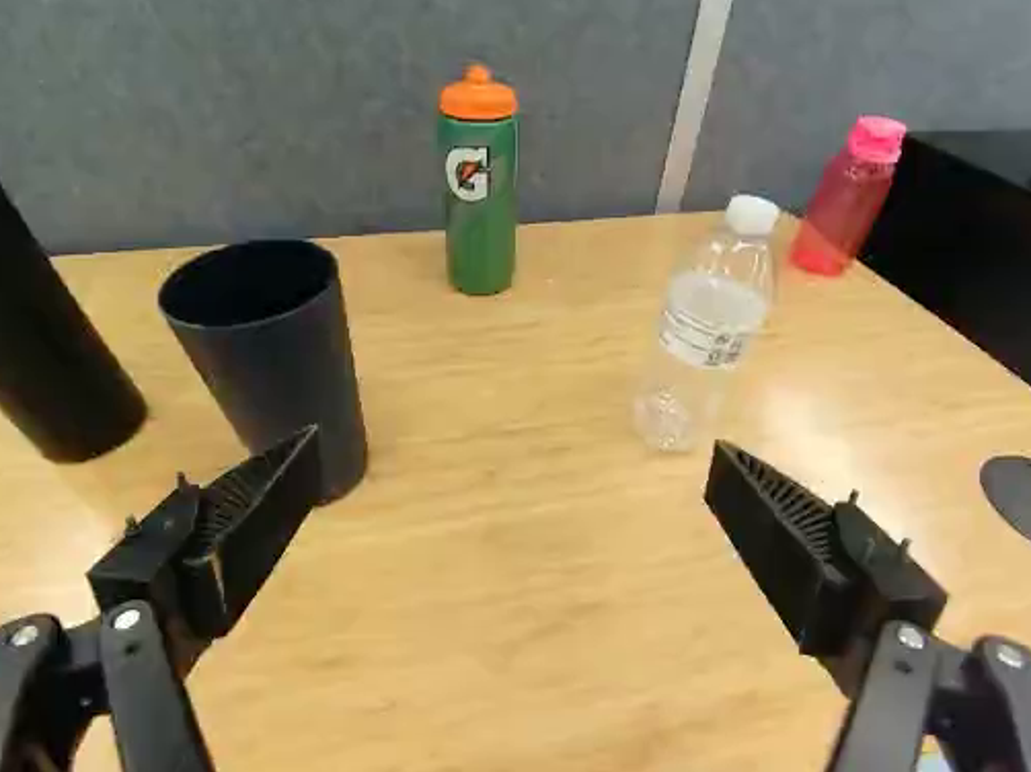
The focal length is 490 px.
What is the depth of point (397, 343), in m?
0.481
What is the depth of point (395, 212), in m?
0.664
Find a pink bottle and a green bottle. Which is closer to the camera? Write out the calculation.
Pink bottle: at (849, 198), depth ≈ 53.3 cm
Green bottle: at (479, 109), depth ≈ 42.5 cm
Compare the depths: 42.5 < 53.3
Answer: green bottle
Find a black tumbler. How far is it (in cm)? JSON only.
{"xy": [245, 300], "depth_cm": 30.5}
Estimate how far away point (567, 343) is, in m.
0.488
